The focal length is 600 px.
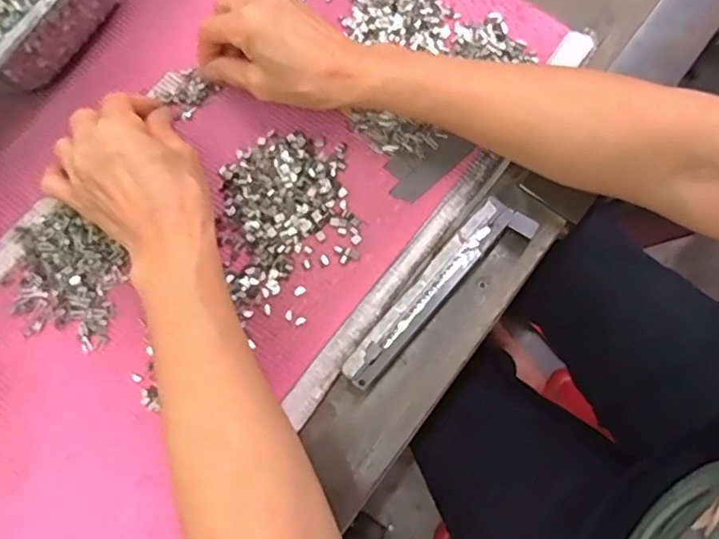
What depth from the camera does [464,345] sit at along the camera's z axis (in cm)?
40.4

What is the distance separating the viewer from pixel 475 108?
352 millimetres

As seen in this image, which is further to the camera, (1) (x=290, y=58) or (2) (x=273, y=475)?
(1) (x=290, y=58)

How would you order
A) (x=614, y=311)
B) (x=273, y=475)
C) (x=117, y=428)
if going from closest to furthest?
(x=273, y=475)
(x=117, y=428)
(x=614, y=311)

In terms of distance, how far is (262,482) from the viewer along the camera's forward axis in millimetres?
315

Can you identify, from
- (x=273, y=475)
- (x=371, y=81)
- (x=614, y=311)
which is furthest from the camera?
(x=614, y=311)

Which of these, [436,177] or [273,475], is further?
[436,177]

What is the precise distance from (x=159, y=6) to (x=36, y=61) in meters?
0.096

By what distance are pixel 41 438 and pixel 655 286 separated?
0.486 m

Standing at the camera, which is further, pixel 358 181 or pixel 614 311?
pixel 614 311

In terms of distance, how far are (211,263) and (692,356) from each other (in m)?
0.409

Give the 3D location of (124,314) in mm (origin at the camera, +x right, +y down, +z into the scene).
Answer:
(-151, 27, 424)

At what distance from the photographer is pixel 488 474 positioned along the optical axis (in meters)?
0.587

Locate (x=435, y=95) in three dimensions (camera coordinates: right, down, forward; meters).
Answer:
(0.048, -0.108, 0.359)

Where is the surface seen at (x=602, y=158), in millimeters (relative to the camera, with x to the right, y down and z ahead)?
(146, -66, 338)

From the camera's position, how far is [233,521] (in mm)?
309

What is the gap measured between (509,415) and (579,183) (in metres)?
0.301

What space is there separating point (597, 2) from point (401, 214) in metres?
0.240

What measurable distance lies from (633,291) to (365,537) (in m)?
0.689

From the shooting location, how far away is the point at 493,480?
1.917 ft

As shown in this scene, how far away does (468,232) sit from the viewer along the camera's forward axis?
38.9 centimetres

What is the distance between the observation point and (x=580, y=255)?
0.530 meters

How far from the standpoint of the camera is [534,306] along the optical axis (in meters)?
0.549
